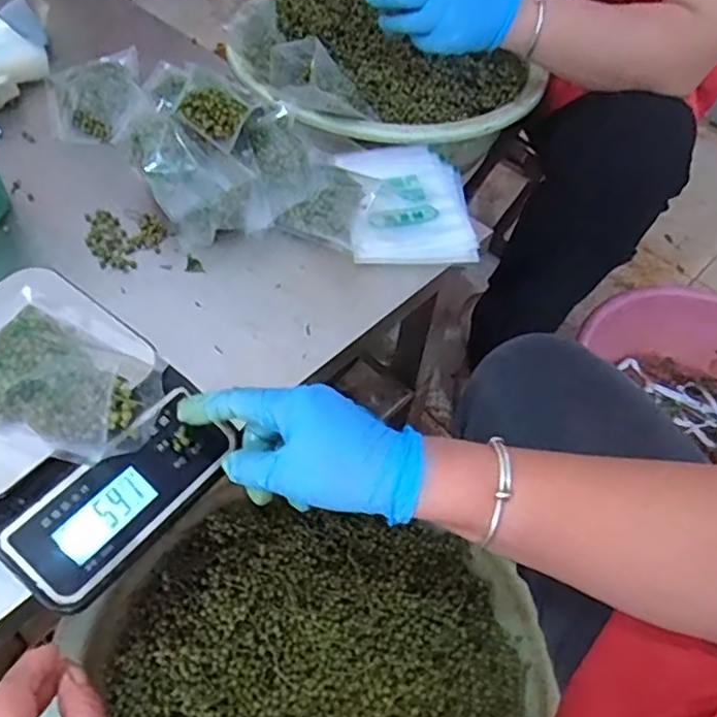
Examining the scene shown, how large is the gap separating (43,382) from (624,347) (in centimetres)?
96.3

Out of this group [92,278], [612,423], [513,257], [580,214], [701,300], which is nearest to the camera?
[612,423]

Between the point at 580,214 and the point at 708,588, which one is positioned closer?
the point at 708,588

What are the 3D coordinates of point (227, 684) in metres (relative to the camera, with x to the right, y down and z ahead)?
(-0.095, 0.237, 0.475)

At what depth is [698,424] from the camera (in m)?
1.04

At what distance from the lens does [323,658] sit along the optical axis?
0.49 metres

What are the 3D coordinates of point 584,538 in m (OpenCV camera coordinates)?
(0.121, 0.096, 0.350)

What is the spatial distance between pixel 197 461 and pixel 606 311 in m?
0.84

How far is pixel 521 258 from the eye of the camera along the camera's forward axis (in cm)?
90.3

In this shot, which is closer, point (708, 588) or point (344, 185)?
point (708, 588)

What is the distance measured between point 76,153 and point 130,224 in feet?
0.39

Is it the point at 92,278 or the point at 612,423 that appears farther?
the point at 92,278

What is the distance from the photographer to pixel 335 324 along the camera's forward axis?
1.745 ft

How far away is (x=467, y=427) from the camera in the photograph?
0.52 m

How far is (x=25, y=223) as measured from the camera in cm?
58.1

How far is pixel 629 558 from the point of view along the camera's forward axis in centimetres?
34.4

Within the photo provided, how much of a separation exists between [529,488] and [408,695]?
0.21m

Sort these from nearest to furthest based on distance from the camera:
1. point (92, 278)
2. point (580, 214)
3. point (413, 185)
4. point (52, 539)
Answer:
point (52, 539), point (92, 278), point (413, 185), point (580, 214)

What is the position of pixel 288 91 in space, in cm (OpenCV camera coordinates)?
(-7.2, -27.3, 65.6)

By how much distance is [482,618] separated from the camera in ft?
1.83

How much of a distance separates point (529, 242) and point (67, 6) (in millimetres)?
671

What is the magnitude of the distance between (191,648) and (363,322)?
0.28m

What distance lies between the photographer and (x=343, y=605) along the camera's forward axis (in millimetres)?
525
